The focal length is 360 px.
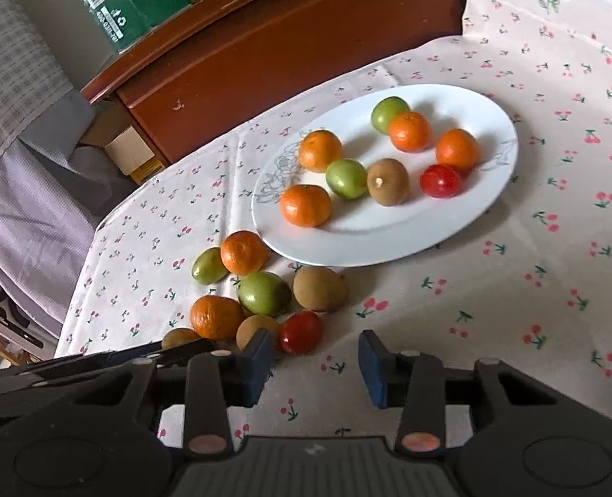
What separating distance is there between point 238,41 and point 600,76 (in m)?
0.37

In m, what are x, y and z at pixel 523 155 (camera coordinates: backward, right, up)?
(-0.211, 0.149, 0.065)

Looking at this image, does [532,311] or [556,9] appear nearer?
[532,311]

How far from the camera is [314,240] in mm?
231

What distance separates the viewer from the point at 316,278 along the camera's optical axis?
197 millimetres

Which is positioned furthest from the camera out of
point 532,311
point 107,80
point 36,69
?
point 36,69

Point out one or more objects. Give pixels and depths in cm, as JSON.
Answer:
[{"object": "loose red tomato", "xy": [302, 332], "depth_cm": 18.7}]

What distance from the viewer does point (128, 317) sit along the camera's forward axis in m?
0.29

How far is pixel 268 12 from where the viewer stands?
0.34 metres

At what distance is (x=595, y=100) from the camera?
20.3cm

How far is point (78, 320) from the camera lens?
0.33m

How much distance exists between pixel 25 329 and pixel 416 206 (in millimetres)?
918

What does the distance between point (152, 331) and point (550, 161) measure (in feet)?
1.05

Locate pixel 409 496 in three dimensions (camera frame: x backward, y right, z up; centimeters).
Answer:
(-4.3, 1.5, -3.7)

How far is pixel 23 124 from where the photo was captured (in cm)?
46.2

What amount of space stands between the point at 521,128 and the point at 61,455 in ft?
1.00

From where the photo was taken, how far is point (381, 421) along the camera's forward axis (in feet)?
0.48

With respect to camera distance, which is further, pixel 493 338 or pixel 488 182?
pixel 488 182
